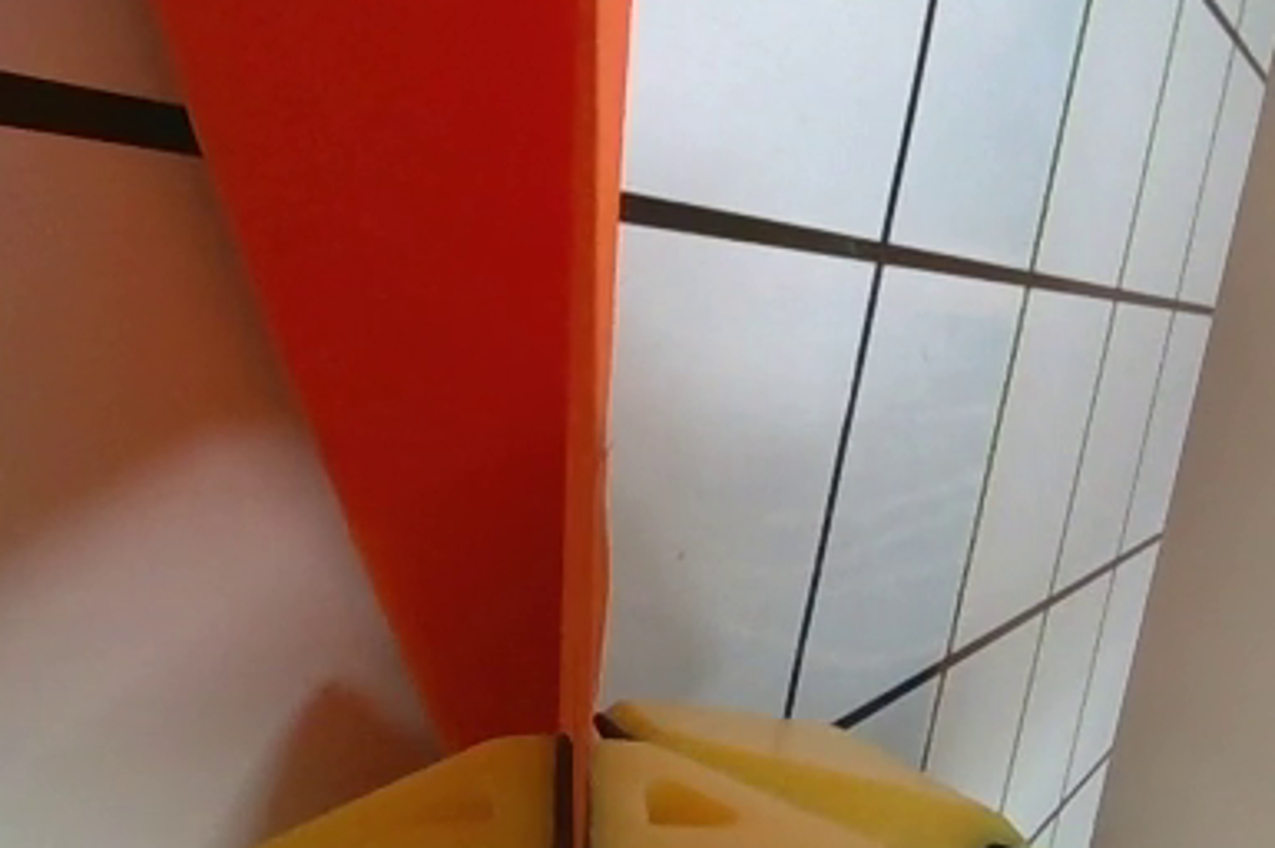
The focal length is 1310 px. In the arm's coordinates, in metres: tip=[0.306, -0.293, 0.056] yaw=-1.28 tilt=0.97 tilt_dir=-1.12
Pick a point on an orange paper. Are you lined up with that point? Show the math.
Orange paper: at (395, 24)
Spot straight below the gripper: (151, 611)
Error right in the image ≈ 0.015 m
Error up in the image ≈ 0.052 m
Image right, in the arm's axes = (cos(yaw), sin(yaw)) = (cos(-1.28), sin(-1.28)) = (0.287, -0.958)
Image up, in the arm's axes = (-sin(yaw), cos(yaw)) = (0.958, 0.287)
Move = error right × image right + error up × image up = 0.015 × (0.287, -0.958) + 0.052 × (0.958, 0.287) = (0.054, 0.001) m
New position = tip + move = (0.306, -0.293) + (0.054, 0.001) = (0.360, -0.292) m
Length of the move = √(0.054² + 0.001²) = 0.054 m
Lined up (within 0.02 m)? 0.054 ≥ 0.02, so no
